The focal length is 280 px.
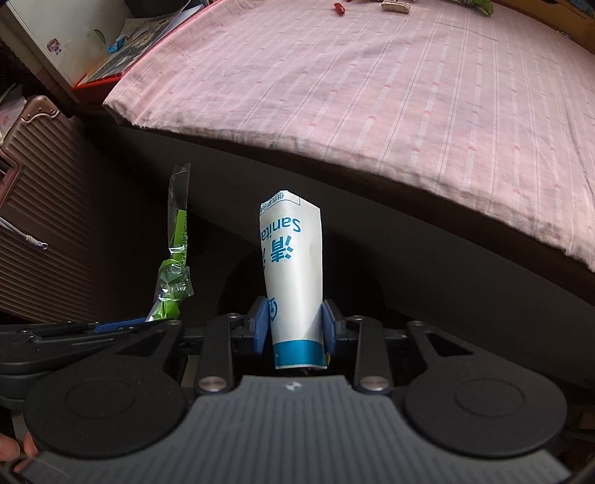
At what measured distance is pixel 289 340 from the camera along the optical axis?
123 mm

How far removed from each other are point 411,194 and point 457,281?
238 mm

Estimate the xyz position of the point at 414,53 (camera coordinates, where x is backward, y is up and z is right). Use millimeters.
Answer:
(-238, 206, 133)

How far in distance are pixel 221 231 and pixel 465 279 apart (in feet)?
2.674

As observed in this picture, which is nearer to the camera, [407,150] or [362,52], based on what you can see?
[407,150]

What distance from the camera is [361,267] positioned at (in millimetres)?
431

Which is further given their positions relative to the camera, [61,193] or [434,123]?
[61,193]

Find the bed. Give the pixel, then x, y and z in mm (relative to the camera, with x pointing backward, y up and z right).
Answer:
(371, 93), at (-222, 132, 70)

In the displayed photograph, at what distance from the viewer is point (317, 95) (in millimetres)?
234

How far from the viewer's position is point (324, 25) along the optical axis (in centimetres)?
29.7

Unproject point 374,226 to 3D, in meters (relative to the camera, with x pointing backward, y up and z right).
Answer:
(-0.355, 0.015, 0.104)

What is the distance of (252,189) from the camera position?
1.529 feet

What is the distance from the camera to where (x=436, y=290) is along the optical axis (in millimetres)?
425

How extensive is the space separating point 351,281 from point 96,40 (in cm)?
73.2

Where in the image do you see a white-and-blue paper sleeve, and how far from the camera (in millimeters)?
(292,276), 137 millimeters

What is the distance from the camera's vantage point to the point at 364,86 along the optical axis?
0.228m

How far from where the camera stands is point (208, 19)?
329mm

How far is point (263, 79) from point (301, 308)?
247 mm

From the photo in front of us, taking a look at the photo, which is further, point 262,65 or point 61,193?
point 61,193
